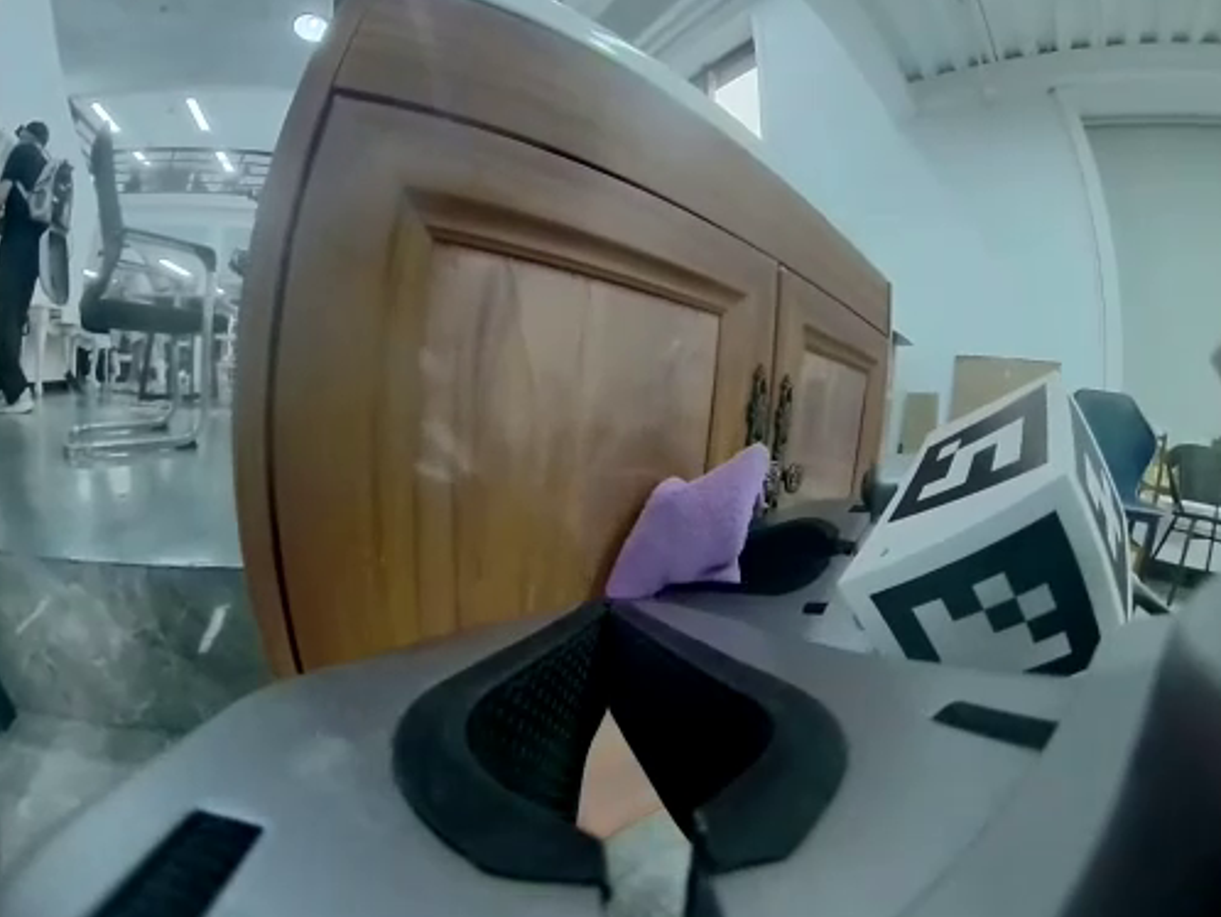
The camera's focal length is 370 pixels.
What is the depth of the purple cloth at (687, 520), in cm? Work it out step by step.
Physical size ≈ 5.1 cm
Endpoints: (643, 509), (745, 536)
Size in the image = √((745 − 643)² + (536 − 509)²) = 106 px
Depth = focal length × physical size / size in the image = 370 × 5.1 / 106 = 17.8 cm
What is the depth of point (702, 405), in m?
0.22
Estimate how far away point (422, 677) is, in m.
0.06
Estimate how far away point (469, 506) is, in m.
0.15
